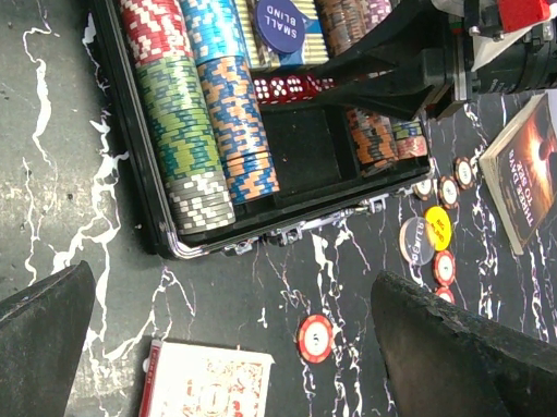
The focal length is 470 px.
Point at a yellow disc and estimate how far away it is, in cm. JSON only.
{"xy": [438, 218], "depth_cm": 51.9}
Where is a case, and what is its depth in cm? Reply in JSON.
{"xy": [329, 194], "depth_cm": 38.6}
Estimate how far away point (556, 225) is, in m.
0.70
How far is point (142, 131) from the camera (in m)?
0.29
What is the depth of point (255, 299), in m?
0.37
